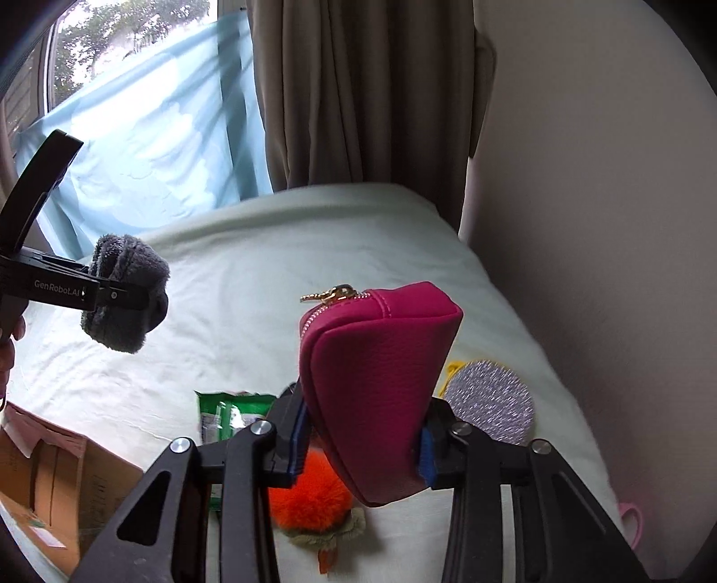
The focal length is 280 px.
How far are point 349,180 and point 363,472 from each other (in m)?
0.702

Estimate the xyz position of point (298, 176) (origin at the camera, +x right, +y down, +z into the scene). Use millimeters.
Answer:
(-147, -318, 614)

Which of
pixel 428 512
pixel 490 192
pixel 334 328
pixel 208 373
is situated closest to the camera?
pixel 334 328

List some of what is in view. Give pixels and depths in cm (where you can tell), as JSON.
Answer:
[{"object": "light blue sheet", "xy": [147, 134]}, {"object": "open cardboard box", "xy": [49, 489]}, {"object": "magenta zip pouch", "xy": [381, 386], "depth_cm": 8.1}, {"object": "wall", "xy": [583, 225], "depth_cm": 33.7}]

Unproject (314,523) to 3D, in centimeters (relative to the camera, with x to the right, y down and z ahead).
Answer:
(-3.2, 15.6, 15.1)

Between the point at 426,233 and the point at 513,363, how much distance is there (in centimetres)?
29.7

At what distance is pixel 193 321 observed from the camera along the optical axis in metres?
0.366

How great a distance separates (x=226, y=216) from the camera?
0.516 m

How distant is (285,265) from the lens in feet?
1.462

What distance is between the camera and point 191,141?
0.657 meters

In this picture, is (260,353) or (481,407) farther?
(260,353)

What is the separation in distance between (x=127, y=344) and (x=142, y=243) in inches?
3.28

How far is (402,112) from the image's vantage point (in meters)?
0.587

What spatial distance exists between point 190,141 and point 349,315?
95.9cm

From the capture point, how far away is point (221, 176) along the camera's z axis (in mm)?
766

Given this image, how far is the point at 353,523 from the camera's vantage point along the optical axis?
159 millimetres

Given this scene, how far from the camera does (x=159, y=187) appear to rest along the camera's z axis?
28.76 inches

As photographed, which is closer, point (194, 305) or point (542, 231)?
point (194, 305)
